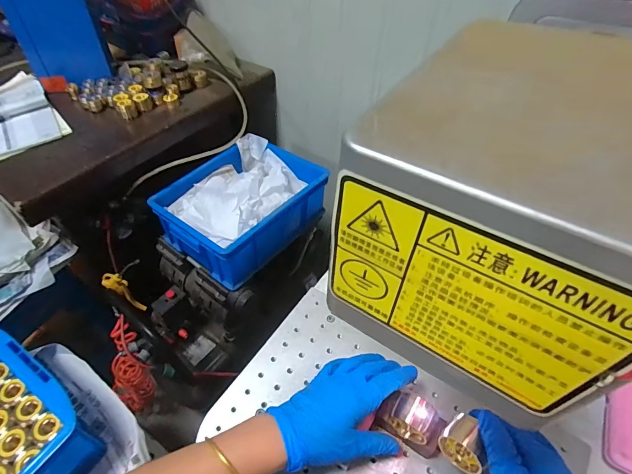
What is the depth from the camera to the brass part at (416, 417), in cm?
36.4
